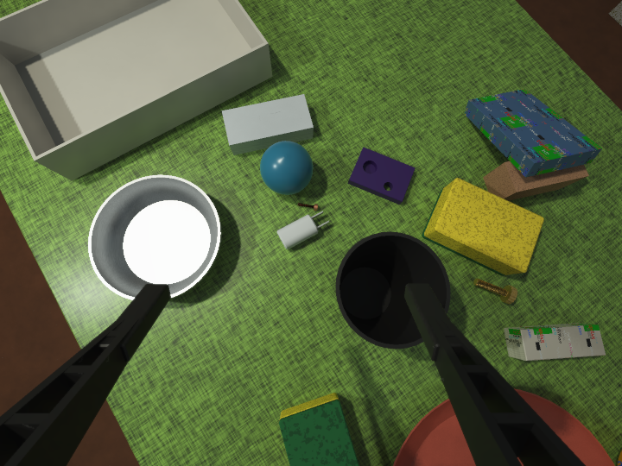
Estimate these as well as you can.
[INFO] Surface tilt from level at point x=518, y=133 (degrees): 26 degrees
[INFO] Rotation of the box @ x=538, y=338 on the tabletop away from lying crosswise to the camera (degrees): 3 degrees
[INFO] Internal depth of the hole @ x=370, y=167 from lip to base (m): 0.008 m
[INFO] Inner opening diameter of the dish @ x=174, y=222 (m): 0.124 m
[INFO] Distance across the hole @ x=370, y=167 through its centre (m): 0.016 m
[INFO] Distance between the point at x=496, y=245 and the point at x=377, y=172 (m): 0.143 m
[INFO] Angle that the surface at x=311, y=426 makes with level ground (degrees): 0 degrees
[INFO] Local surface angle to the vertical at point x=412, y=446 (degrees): 53 degrees
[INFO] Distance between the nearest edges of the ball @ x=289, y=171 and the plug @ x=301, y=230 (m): 0.026 m
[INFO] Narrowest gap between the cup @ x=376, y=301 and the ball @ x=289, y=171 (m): 0.093 m
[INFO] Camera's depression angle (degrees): 77 degrees
